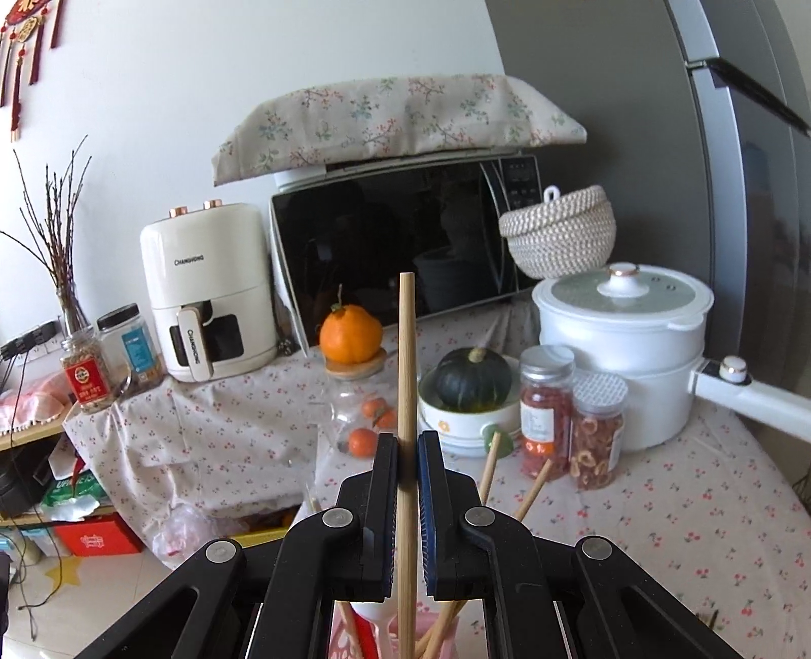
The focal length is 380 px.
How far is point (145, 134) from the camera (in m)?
0.623
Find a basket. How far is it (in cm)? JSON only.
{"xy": [561, 236], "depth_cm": 44.2}
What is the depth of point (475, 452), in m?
0.436
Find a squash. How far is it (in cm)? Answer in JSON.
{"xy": [350, 337], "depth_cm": 45.6}
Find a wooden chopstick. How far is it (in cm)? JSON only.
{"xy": [432, 639], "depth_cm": 16.1}
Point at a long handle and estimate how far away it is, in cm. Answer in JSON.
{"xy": [409, 554], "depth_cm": 11.7}
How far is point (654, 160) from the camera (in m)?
0.511
